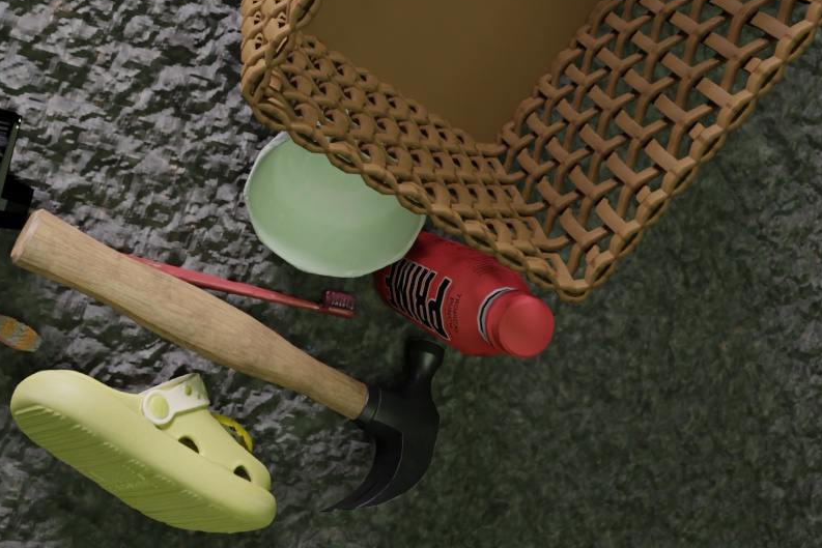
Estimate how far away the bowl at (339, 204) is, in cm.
62.9
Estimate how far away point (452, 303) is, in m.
0.58
